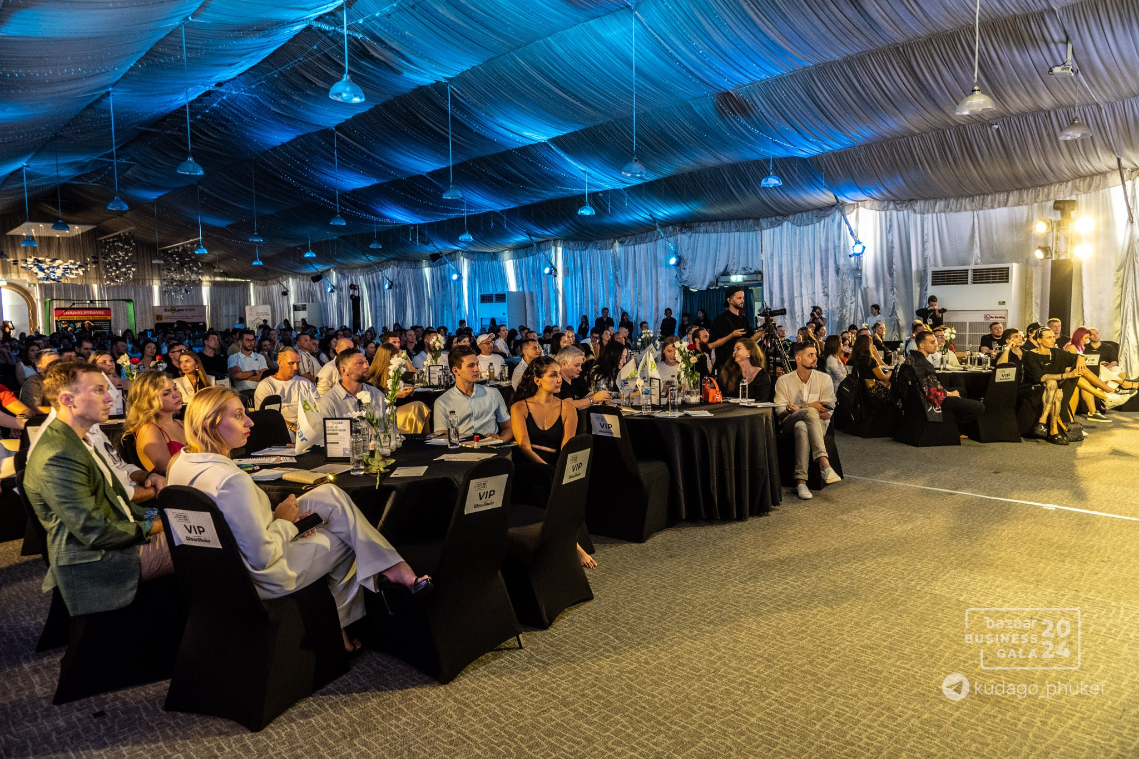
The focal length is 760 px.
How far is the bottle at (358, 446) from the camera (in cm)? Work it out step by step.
Edge pixels: (359, 418), (358, 474)
Actual size ≈ 29.3 cm
Size in the image = √((359 - 358)² + (474 - 418)²) = 56 px
Distance = focal length × actual size / size in the image = 760 × 29.3 / 56 = 397.6 cm
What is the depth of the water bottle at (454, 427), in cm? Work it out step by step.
Edge pixels: (452, 409), (453, 449)
Actual size ≈ 23.6 cm
Size in the image = √((453 - 452)² + (449 - 409)²) = 40 px
Distance = focal length × actual size / size in the image = 760 × 23.6 / 40 = 448.4 cm
